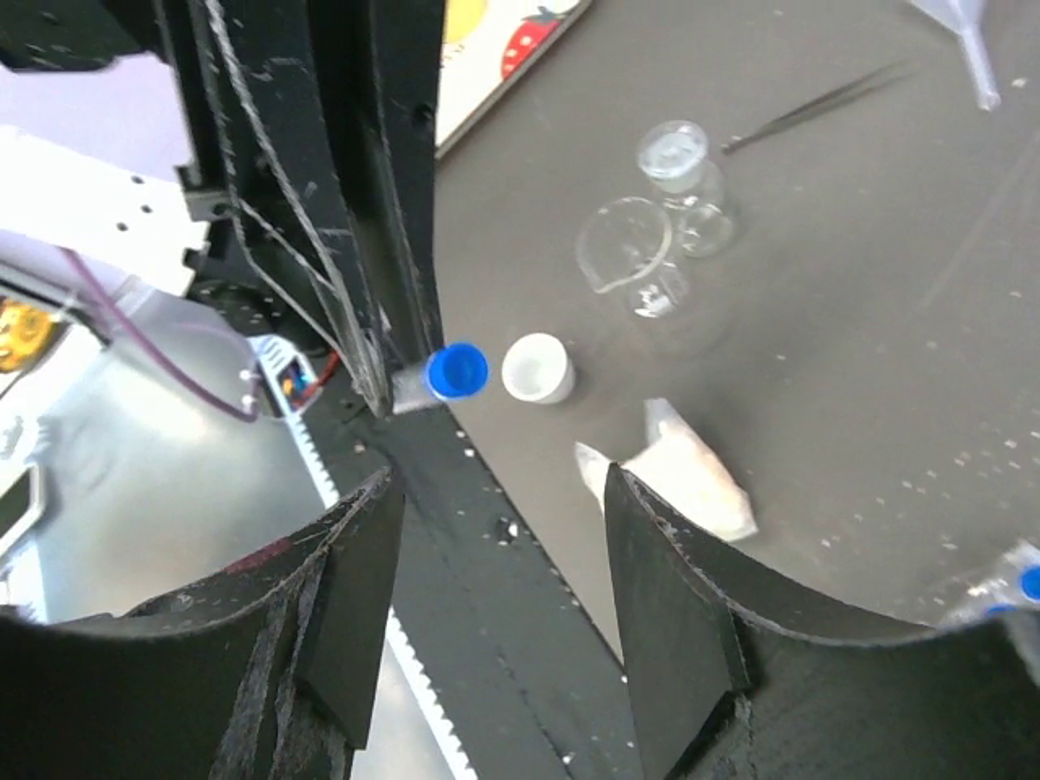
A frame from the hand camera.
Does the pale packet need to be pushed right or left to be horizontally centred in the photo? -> Left
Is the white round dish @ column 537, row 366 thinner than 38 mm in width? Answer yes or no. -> No
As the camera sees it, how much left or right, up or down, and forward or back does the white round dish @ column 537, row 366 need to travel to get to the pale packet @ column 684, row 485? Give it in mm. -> Right: 81 mm / down: 70 mm / back: 72 mm
